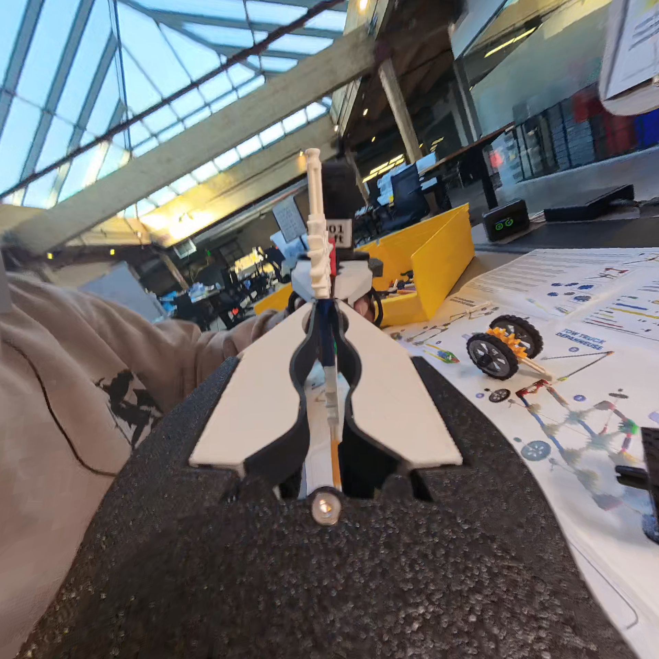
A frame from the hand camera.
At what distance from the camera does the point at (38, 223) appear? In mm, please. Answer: Around 4577 mm.
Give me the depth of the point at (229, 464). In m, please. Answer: 0.063 m from the camera.
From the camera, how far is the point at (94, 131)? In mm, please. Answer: That's 4796 mm.
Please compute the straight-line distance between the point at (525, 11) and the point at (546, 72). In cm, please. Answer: 80.0 cm
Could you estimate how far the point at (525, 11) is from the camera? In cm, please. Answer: 364.5 cm or so.
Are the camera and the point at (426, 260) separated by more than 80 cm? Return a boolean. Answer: False
